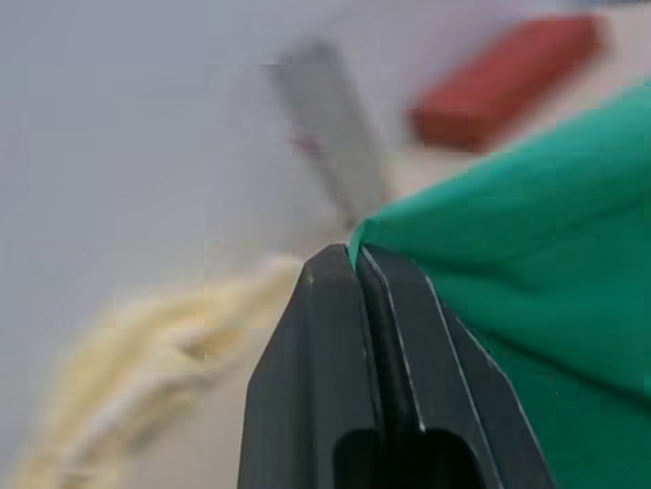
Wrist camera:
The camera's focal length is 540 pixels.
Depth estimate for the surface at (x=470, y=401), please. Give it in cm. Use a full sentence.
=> The camera is separated from the surface at (x=470, y=401) by 6.3 centimetres.
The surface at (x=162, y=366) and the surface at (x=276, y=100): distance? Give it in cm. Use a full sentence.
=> The actual distance between the surface at (x=162, y=366) and the surface at (x=276, y=100) is close to 27.2 centimetres.
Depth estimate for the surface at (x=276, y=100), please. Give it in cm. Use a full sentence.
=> From the viewpoint of this photo, the surface at (x=276, y=100) is 51.7 centimetres away.
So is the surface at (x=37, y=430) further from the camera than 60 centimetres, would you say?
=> nope
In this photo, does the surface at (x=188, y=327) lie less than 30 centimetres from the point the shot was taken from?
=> nope
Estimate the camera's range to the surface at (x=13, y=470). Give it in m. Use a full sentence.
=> In this image, the depth of the surface at (x=13, y=470) is roughly 0.430 metres.
